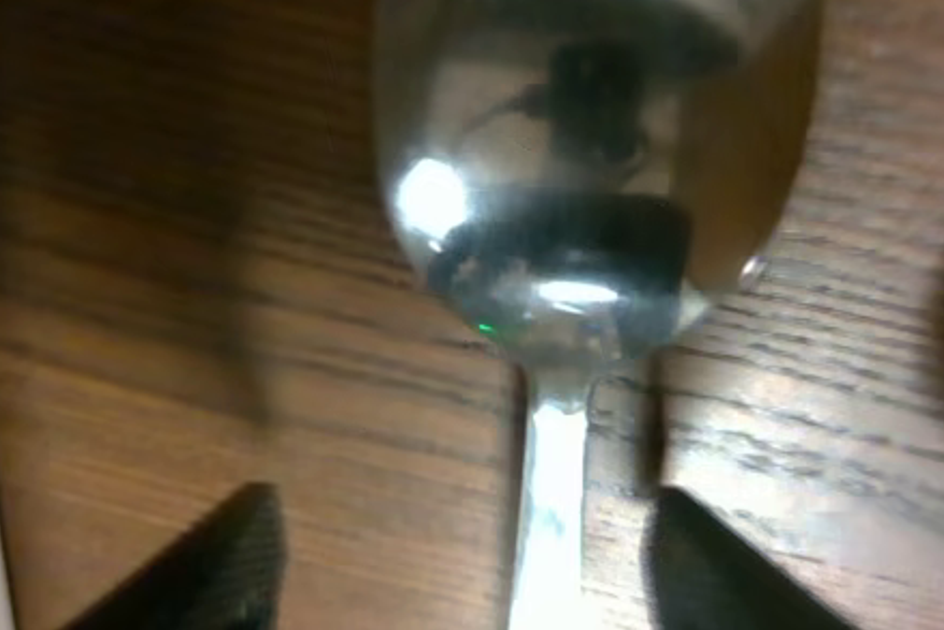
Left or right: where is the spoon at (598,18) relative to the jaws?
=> In the photo, the spoon at (598,18) is found to the right of the gripper.
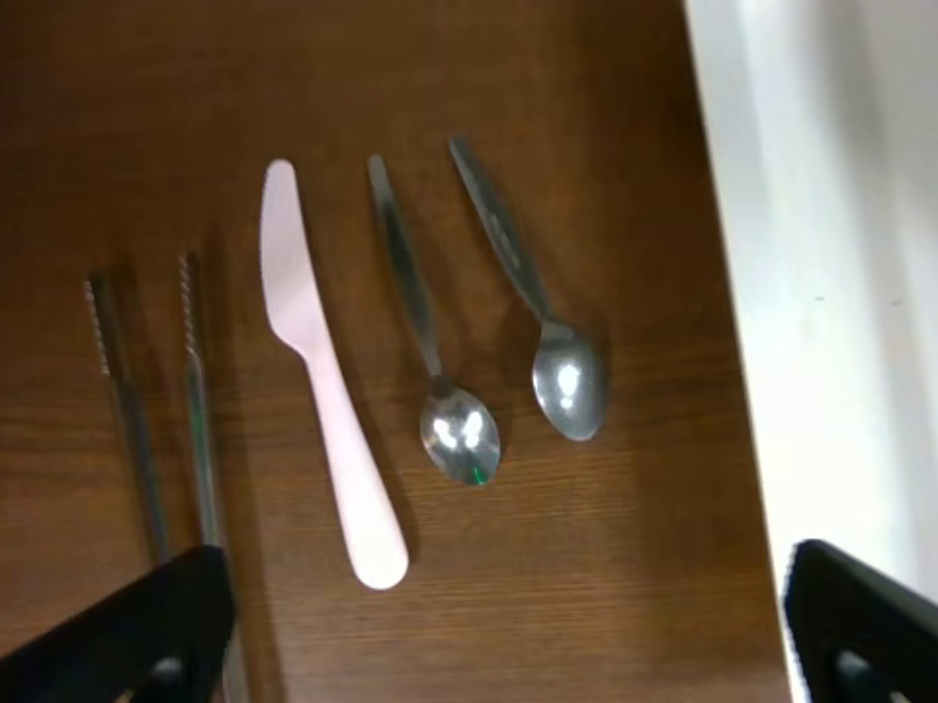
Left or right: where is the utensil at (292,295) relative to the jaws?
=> In the photo, the utensil at (292,295) is found to the left of the gripper.
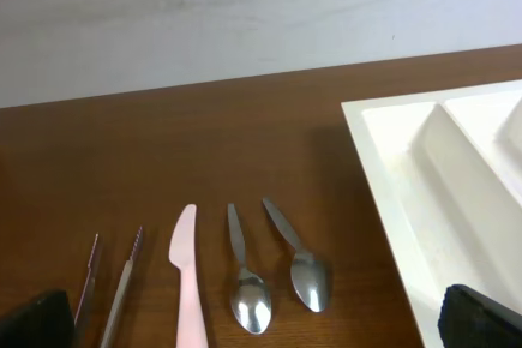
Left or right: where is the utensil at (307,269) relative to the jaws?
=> In the photo, the utensil at (307,269) is found to the right of the gripper.
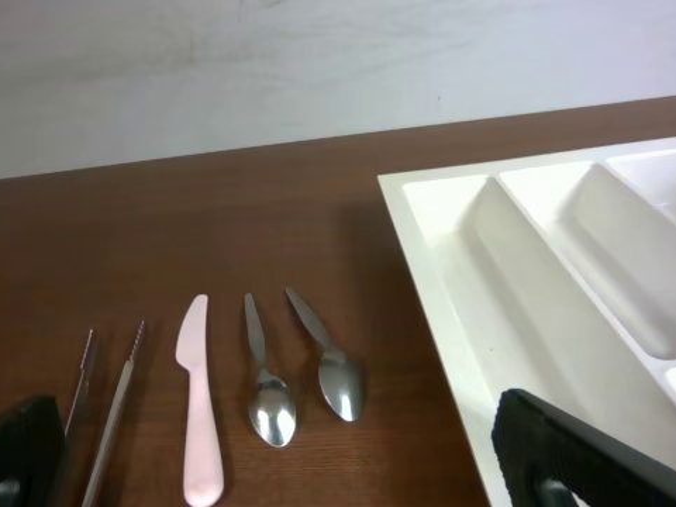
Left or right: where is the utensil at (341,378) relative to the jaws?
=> In the photo, the utensil at (341,378) is found to the right of the gripper.
